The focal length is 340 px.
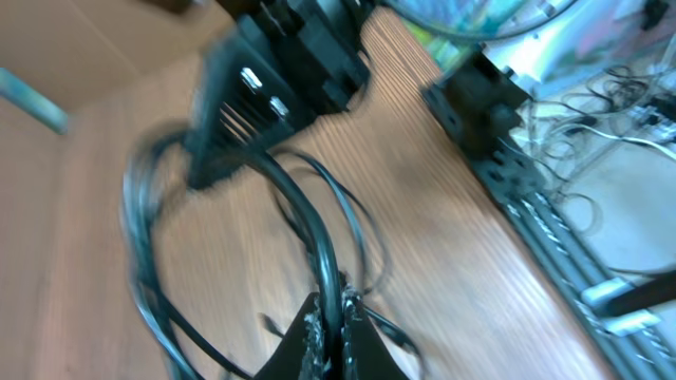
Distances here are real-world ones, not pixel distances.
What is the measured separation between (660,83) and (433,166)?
1483 millimetres

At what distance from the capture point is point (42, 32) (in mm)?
689

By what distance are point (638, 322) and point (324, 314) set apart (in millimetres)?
428

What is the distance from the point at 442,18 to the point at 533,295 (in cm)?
86.9

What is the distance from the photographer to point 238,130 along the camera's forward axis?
0.618 feet

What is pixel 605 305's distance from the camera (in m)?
0.364

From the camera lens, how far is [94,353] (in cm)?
51.6

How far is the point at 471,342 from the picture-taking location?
40.6 centimetres

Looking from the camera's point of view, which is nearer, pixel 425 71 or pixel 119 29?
pixel 425 71

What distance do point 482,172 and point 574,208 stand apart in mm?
1040

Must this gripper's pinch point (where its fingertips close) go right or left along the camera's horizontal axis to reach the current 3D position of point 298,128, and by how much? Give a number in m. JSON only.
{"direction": "left", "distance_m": 0.022}

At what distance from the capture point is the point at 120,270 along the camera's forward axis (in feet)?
1.888

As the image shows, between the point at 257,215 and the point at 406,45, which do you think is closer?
the point at 257,215

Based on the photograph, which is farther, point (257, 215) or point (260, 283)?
point (257, 215)

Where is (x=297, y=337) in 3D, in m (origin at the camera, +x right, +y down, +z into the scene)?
(-0.008, 0.029, 0.068)

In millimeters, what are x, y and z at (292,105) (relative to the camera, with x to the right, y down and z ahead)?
(-26, -48, 191)

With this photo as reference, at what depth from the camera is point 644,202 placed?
3.996 ft

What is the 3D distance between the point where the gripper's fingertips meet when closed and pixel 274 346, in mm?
411

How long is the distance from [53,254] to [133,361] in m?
0.296

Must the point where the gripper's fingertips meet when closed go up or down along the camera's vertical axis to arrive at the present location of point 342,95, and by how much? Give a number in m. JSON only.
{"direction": "up", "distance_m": 0.085}

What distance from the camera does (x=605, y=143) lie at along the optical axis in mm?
1345

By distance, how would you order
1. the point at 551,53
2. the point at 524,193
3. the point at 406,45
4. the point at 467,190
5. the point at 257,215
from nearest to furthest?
1. the point at 551,53
2. the point at 524,193
3. the point at 467,190
4. the point at 257,215
5. the point at 406,45

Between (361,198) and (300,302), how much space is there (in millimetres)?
176

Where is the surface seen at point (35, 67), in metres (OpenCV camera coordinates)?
(-0.656, -0.267, 0.735)

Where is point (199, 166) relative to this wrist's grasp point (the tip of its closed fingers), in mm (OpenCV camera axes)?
(-72, -46, 84)

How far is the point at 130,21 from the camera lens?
72.4 centimetres

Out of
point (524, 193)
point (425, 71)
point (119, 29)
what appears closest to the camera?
point (524, 193)
